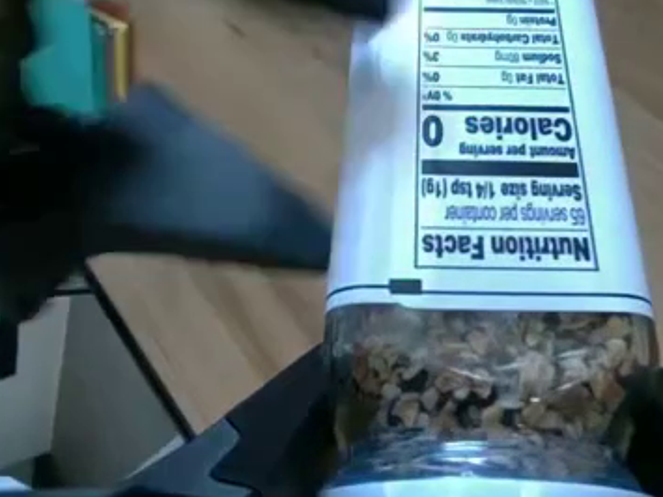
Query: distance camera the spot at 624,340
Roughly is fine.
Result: roughly 7 cm
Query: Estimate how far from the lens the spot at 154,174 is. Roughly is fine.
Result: roughly 15 cm
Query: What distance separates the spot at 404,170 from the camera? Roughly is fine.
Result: roughly 8 cm
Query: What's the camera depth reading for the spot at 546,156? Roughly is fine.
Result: roughly 8 cm
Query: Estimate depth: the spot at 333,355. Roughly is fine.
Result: roughly 8 cm
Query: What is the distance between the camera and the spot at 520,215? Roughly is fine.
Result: roughly 8 cm
